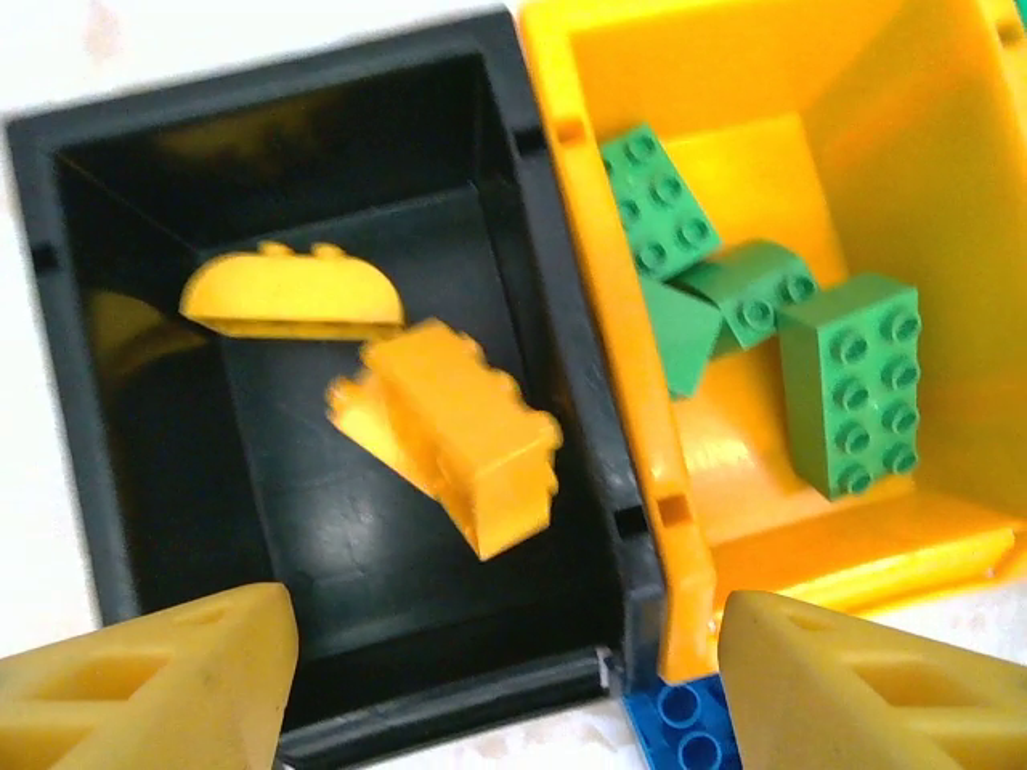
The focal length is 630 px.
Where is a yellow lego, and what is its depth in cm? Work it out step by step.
Position in the image: (276, 292)
Edge pixels: (185, 288), (397, 294)
Size in pixels = sqrt((397 - 185)^2 + (294 - 288)^2) = 212 px
True size ≈ 6.2 cm
Depth = focal length * true size / size in pixels = 630 * 6.2 / 212 = 18.4 cm
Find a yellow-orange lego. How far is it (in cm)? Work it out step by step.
Position in the image: (440, 416)
Edge pixels: (365, 346), (548, 515)
Size in pixels = sqrt((548 - 365)^2 + (515 - 346)^2) = 249 px
True size ≈ 6.7 cm
Depth = focal length * true size / size in pixels = 630 * 6.7 / 249 = 17.0 cm
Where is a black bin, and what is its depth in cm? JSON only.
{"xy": [397, 148], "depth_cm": 18.0}
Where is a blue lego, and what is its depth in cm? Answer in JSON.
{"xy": [682, 721], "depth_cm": 19.1}
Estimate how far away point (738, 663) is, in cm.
8.8
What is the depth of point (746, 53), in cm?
17.6
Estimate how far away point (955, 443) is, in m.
0.195
